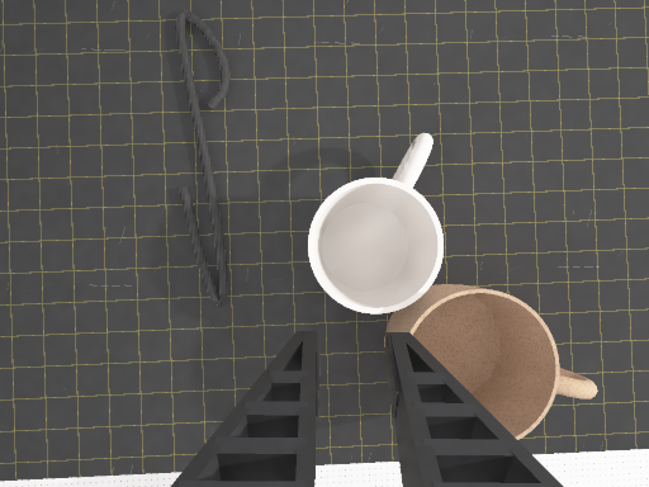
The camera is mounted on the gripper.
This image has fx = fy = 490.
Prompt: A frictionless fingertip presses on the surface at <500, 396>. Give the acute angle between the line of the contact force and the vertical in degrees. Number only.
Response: 88

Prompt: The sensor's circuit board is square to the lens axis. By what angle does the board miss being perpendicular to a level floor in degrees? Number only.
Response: 88

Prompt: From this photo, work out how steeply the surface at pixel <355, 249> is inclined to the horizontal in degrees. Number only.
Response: 0

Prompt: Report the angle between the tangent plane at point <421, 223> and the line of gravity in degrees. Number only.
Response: 4

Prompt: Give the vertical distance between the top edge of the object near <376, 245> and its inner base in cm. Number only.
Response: 6

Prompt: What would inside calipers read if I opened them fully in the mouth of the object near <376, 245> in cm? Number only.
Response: 7

